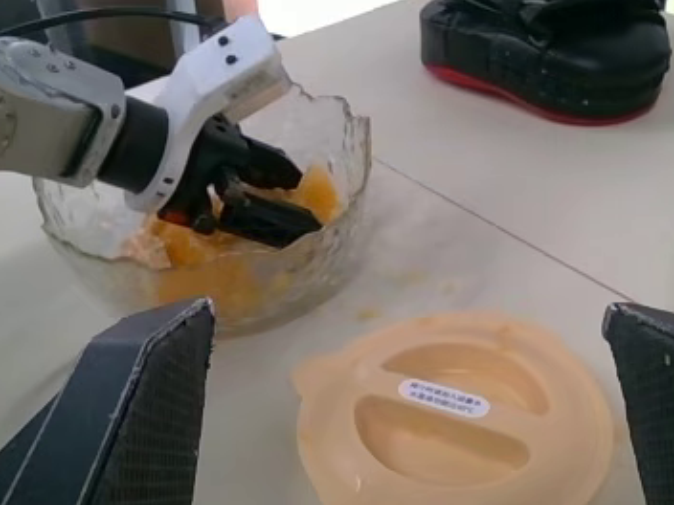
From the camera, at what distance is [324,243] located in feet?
1.306

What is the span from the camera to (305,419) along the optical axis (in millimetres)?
320

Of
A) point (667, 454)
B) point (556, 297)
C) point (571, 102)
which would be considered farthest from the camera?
point (571, 102)

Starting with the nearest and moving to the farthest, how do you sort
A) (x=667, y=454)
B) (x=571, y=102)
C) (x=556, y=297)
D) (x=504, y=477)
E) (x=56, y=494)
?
1. (x=56, y=494)
2. (x=667, y=454)
3. (x=504, y=477)
4. (x=556, y=297)
5. (x=571, y=102)

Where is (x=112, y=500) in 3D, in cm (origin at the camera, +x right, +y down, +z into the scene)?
(-1.9, 2.1, 6.4)

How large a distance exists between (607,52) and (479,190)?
0.155 meters

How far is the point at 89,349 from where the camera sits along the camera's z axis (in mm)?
78

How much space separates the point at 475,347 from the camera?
343mm

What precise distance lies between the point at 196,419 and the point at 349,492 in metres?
0.211

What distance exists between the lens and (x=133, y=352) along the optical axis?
76mm

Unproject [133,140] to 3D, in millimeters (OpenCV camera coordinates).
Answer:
(-95, -52, 356)

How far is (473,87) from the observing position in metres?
0.631

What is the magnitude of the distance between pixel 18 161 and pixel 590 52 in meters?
0.408

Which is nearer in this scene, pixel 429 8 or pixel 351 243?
pixel 351 243

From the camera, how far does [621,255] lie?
43.3 centimetres

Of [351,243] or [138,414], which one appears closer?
[138,414]

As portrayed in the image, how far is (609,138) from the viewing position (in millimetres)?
552

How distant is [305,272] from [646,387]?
12.47 inches

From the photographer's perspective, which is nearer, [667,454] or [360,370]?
[667,454]

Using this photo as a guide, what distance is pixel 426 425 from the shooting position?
1.009ft

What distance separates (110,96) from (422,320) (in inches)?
7.05

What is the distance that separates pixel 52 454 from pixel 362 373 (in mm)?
273

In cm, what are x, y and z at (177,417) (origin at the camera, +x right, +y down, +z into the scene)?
(-1.8, 1.9, 8.4)
